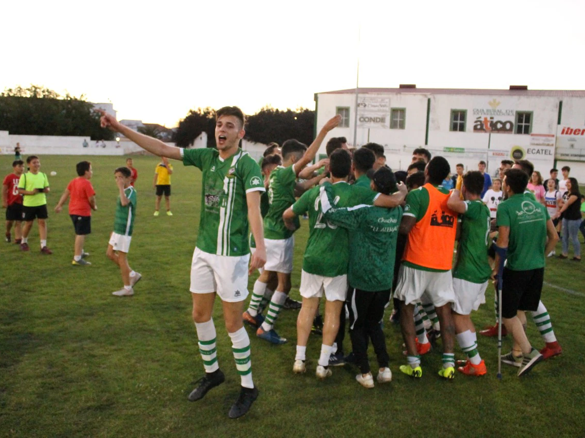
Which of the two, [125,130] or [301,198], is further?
[301,198]

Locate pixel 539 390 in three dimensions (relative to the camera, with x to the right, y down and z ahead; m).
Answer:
(2.46, 1.71, 4.76)

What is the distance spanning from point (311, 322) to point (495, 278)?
6.98ft

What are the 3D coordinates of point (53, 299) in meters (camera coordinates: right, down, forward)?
(-3.55, 1.20, 6.89)

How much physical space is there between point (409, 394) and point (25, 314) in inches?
196

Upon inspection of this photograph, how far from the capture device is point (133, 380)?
4.56 m

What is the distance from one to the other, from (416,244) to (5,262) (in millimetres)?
7908

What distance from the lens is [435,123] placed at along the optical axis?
4160 cm

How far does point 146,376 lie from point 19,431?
1231mm

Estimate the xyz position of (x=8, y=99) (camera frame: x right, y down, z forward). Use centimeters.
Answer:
(-4290, -1812, 7014)

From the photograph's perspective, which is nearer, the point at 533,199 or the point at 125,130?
the point at 125,130

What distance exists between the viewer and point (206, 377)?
4392 millimetres

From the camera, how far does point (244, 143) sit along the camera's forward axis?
242 ft

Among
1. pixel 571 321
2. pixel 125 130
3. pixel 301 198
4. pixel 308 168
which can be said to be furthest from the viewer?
pixel 571 321

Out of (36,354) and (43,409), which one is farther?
(36,354)

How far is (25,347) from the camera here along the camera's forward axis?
17.0 ft

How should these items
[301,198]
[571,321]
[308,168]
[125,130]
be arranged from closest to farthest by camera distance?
1. [125,130]
2. [301,198]
3. [308,168]
4. [571,321]

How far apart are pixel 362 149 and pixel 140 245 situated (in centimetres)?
750

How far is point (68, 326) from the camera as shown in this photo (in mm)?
5873

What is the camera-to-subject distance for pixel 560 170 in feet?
133

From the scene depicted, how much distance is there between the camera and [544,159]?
39.4m

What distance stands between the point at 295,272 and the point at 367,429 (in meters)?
5.37

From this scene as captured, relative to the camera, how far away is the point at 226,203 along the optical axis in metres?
4.10
